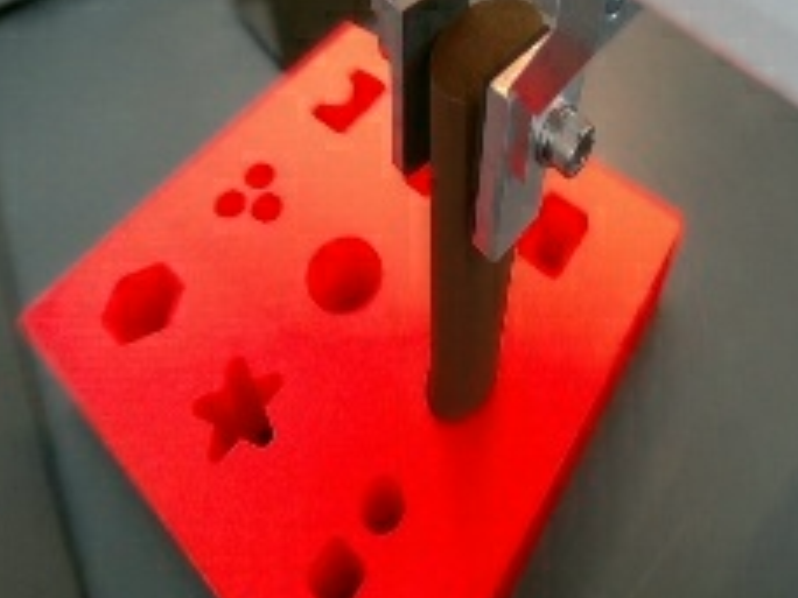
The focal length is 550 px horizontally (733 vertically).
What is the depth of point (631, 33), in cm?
42.9
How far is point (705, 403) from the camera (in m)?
0.28
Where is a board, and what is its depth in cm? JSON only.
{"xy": [201, 512], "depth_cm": 20.9}
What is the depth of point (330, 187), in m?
0.29
